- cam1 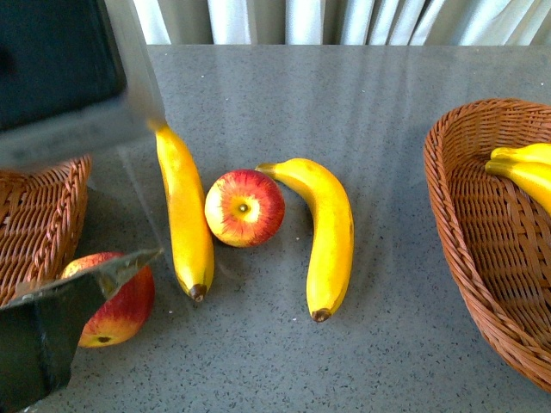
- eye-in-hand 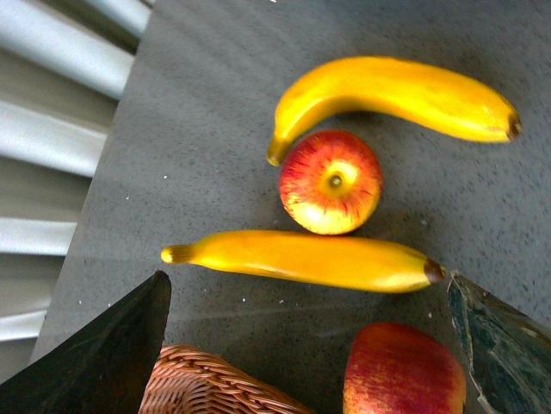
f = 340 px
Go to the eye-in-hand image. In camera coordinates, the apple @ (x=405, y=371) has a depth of 7.0 in.
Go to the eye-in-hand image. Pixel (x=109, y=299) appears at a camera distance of 17.5 in.
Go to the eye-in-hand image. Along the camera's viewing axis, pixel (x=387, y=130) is 10.9 in out.
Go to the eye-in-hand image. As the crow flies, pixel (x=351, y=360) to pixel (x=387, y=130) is 7.0 in.
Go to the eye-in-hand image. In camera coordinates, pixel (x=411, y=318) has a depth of 9.5 in.
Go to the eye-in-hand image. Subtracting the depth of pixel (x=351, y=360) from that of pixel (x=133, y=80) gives 13.1 in.
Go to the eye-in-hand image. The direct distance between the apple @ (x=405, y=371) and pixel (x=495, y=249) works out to 4.2 in.
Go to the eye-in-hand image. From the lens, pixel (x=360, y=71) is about 10.2 in away.
